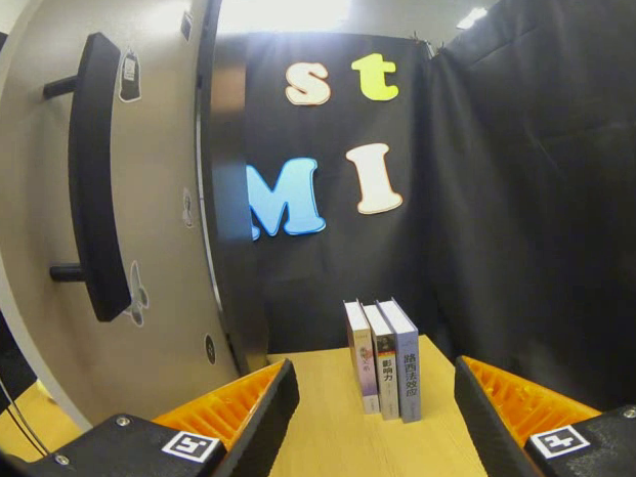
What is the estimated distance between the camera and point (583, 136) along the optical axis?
0.531m

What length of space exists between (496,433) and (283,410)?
0.289 feet

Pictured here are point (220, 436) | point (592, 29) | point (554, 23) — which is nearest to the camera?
point (220, 436)

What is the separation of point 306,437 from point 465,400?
504 mm

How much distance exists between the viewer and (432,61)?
1.135 m

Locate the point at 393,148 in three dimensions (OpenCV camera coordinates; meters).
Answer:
(0.267, -0.366, 1.115)

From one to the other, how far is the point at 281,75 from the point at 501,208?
38.13 inches

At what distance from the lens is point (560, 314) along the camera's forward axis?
64.2 cm

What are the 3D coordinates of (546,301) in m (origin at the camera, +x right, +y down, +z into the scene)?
(0.580, 0.200, 0.685)

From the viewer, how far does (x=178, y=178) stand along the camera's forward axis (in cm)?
34.8

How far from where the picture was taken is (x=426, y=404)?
1.765 feet

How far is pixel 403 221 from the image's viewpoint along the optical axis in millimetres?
1079

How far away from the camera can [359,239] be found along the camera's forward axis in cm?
107.5

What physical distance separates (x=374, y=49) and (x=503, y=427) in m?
1.497

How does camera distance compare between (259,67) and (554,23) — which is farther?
(259,67)

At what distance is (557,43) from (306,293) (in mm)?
1132

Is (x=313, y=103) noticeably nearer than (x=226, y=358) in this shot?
No

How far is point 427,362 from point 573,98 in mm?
813

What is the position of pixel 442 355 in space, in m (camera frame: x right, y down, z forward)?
(0.293, 0.334, 0.716)

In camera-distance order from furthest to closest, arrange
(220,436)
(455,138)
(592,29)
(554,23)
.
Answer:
1. (455,138)
2. (554,23)
3. (592,29)
4. (220,436)

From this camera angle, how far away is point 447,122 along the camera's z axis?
104.7 centimetres

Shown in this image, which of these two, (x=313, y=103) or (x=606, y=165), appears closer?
(x=606, y=165)

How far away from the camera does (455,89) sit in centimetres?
100.3
